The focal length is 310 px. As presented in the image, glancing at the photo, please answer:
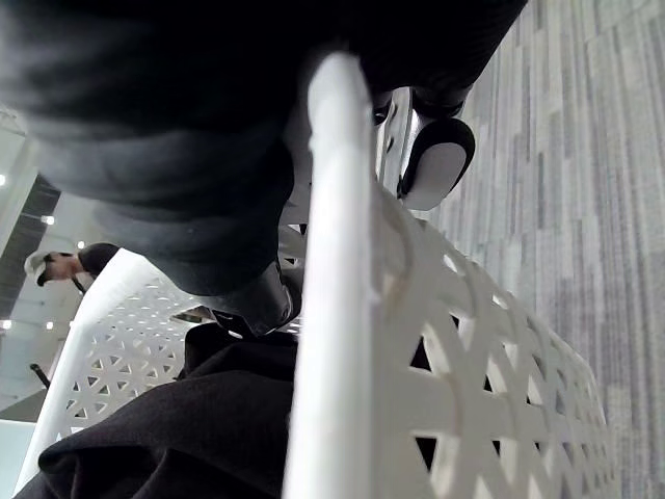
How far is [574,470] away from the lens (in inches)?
3.84

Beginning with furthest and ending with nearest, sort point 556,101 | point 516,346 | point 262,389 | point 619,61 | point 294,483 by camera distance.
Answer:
1. point 556,101
2. point 619,61
3. point 262,389
4. point 516,346
5. point 294,483

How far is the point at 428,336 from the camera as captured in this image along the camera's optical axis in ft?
0.213

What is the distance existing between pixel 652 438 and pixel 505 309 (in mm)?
662

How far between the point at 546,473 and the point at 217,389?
0.107 meters

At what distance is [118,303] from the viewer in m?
0.196

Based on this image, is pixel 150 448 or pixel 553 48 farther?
pixel 553 48

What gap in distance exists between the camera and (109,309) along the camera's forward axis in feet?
0.644

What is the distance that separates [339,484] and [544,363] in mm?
95

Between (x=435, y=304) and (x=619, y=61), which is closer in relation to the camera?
(x=435, y=304)

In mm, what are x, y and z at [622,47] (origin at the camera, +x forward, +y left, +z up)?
(656, -640, 457)

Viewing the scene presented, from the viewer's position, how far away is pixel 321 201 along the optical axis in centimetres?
5.2

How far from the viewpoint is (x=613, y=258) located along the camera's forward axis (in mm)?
593

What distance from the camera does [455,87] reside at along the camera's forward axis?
7.7 centimetres

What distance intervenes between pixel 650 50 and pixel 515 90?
31.6 cm

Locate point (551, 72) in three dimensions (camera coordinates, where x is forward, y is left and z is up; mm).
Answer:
(802, -582, 483)

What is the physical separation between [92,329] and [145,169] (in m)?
0.194

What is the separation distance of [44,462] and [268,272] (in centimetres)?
11.6

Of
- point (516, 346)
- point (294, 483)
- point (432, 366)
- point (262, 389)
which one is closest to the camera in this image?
point (294, 483)

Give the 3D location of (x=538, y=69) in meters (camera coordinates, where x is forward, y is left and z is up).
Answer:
(0.840, -0.575, 0.513)

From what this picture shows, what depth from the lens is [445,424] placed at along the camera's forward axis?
0.059 metres

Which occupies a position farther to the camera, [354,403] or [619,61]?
[619,61]

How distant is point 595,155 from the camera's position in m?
0.662
